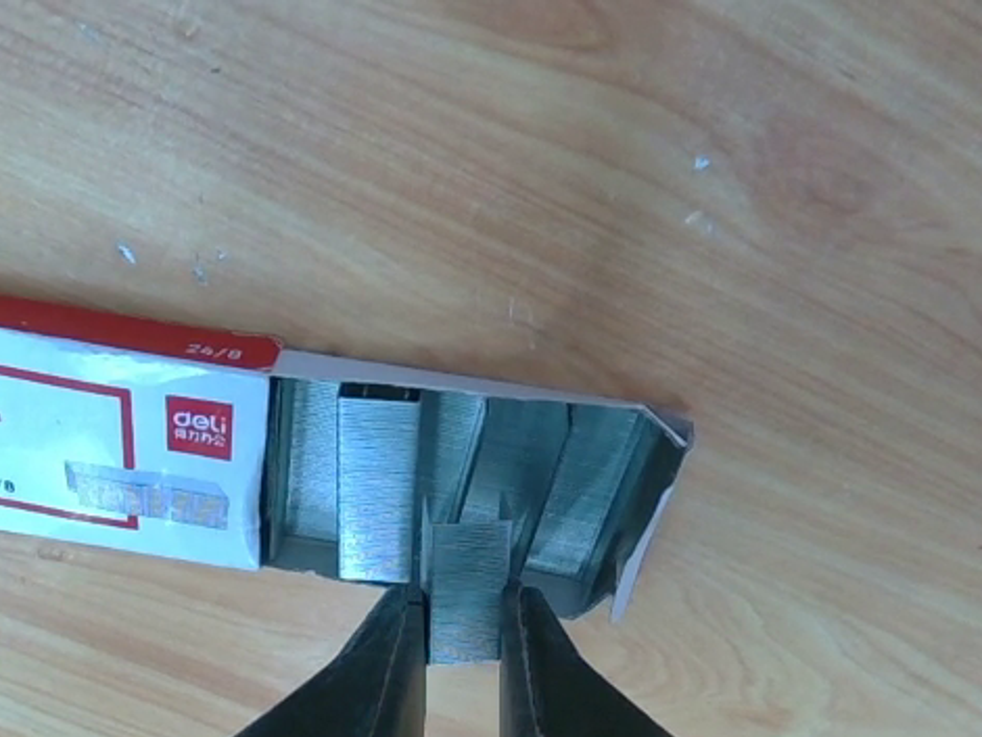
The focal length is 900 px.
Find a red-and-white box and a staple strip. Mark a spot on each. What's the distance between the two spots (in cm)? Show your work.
Red-and-white box: at (51, 429), depth ≈ 13.7 cm
Staple strip: at (466, 560), depth ≈ 13.8 cm
Gap across the image ≈ 6.7 cm
Depth gap = 13.8 - 13.7 = 0.1 cm
Total distance = sqrt(gap across the image^2 + depth gap^2) = sqrt(6.7^2 + 0.1^2) = 6.7 cm
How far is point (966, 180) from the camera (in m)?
0.119
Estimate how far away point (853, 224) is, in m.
0.123
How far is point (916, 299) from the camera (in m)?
0.129
